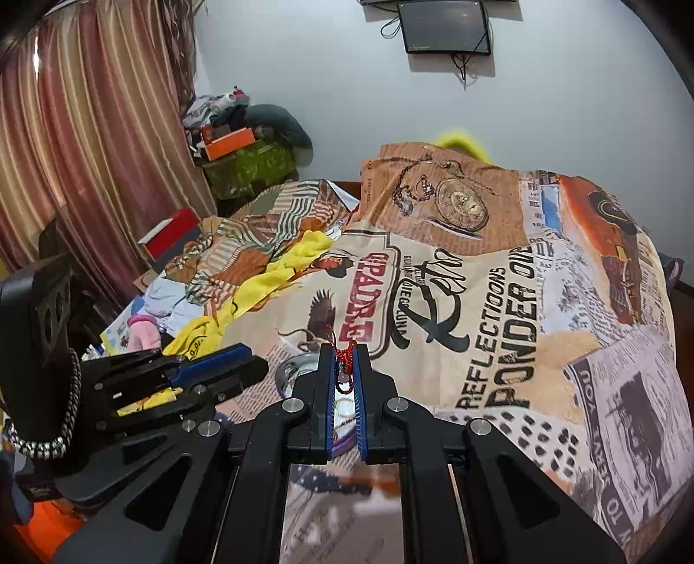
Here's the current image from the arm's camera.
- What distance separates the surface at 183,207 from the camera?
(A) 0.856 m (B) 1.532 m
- B
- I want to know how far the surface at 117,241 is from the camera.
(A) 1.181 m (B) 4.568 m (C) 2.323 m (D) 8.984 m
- A
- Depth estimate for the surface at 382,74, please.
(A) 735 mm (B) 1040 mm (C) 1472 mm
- B
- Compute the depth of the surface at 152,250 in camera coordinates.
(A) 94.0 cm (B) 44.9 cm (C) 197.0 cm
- A
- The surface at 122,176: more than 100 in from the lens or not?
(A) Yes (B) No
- B
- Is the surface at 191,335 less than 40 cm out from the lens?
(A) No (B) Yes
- A
